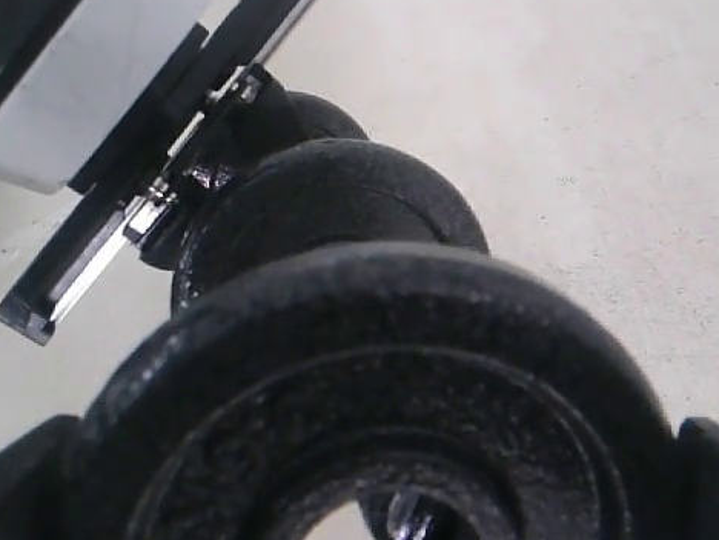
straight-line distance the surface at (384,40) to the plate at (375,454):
45.7 cm.
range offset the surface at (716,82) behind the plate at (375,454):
33.0 cm.
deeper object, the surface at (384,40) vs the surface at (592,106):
The surface at (384,40).
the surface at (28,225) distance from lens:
45.8 cm.
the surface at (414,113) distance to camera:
45.5 cm.
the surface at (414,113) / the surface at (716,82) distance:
17.1 cm.
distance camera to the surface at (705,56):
43.7 cm.
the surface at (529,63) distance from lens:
46.5 cm.
